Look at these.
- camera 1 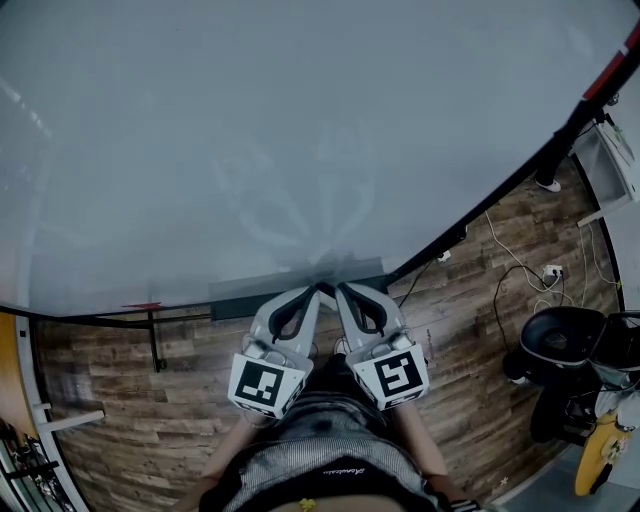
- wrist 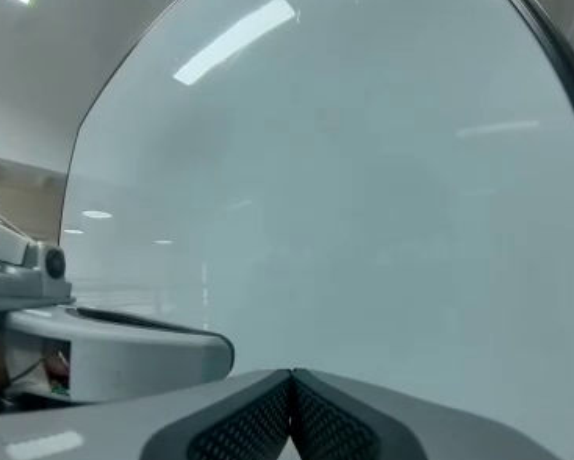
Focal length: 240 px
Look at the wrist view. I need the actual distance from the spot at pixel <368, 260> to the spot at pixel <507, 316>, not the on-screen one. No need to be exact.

10 centimeters.

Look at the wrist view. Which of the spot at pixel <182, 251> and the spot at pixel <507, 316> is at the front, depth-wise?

The spot at pixel <507, 316>.

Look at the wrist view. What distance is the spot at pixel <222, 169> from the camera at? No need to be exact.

23 centimeters.

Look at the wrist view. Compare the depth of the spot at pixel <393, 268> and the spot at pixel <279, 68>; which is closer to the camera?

The spot at pixel <393, 268>.

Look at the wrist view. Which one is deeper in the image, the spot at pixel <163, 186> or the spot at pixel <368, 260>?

The spot at pixel <163, 186>.

